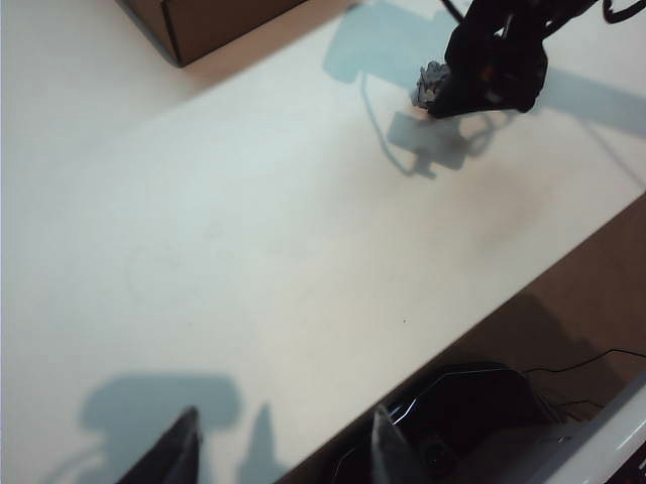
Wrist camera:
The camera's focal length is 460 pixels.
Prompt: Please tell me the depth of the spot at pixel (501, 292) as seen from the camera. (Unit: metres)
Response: 0.332 m

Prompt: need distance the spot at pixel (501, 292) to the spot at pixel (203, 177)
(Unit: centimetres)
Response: 23.2 cm

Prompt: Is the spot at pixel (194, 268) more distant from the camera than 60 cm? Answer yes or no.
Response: no

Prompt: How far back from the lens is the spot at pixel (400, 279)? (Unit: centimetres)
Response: 32.7 cm

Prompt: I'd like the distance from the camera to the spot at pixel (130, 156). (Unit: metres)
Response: 0.333 m

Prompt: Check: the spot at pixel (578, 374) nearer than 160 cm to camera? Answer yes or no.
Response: yes

